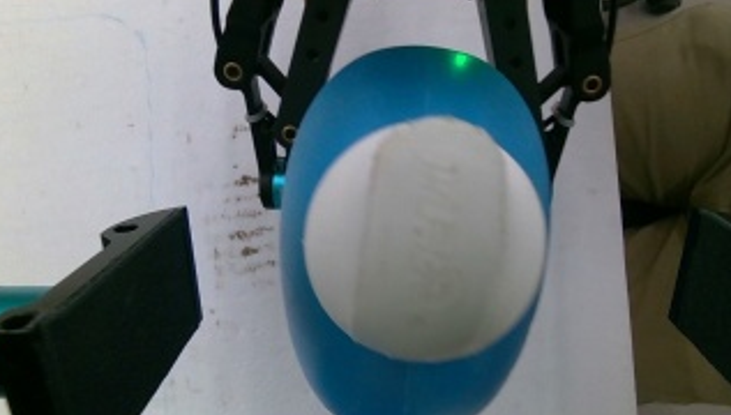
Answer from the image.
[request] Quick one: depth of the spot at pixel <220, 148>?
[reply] Roughly 32.9 cm.
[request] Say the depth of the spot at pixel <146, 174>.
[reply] Roughly 33.0 cm.
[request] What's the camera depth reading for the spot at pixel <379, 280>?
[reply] Roughly 7.0 cm.
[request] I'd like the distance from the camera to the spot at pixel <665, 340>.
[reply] Roughly 42.5 cm.
